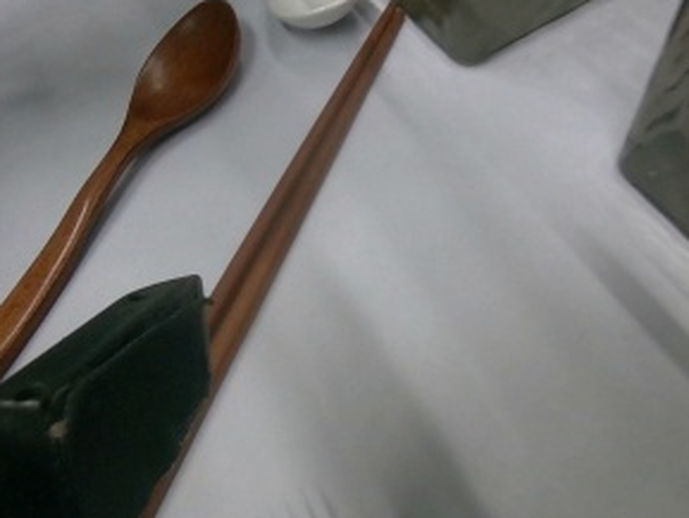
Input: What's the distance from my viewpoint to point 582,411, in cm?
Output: 14.5
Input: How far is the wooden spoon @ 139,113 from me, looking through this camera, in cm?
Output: 22.2
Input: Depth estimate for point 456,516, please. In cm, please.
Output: 14.0
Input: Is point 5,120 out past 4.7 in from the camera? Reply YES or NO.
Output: YES
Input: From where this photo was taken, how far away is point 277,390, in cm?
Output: 16.8
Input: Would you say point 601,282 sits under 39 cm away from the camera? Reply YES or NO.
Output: YES
